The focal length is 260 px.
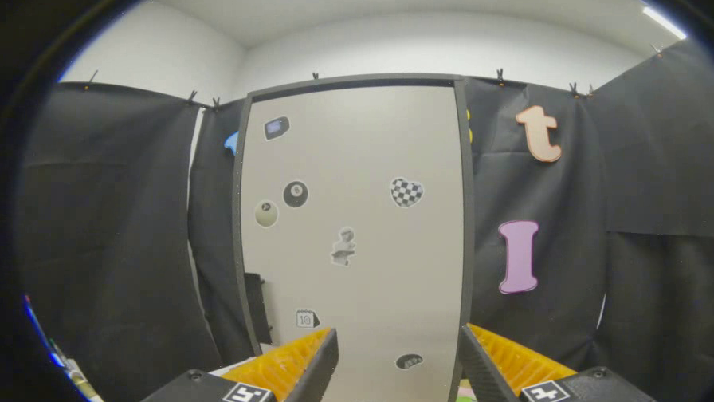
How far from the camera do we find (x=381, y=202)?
37.4 centimetres

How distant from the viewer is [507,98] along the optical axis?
92.9cm

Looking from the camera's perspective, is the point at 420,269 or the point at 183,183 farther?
the point at 183,183

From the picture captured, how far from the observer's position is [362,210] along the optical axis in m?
0.378

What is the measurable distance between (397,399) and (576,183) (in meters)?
1.050

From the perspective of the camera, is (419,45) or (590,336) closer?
(590,336)

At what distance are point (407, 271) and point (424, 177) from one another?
15.7 centimetres

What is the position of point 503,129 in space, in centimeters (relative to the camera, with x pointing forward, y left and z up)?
(91.8, -57.9, 36.0)

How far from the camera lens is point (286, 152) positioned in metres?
0.414

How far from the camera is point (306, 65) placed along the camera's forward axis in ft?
4.365

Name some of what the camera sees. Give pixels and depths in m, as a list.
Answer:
- shoe cabinet (358, 258): 0.372 m
- dark handle (257, 306): 0.384 m

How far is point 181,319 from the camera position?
87.3cm

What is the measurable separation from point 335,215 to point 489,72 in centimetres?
117.5

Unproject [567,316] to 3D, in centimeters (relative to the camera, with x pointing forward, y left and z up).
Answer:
(68.9, -83.8, -50.0)

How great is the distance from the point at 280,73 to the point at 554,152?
59.71 inches

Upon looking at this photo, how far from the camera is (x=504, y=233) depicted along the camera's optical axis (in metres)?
0.855

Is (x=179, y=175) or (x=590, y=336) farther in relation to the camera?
(x=179, y=175)

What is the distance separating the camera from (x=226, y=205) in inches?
42.65
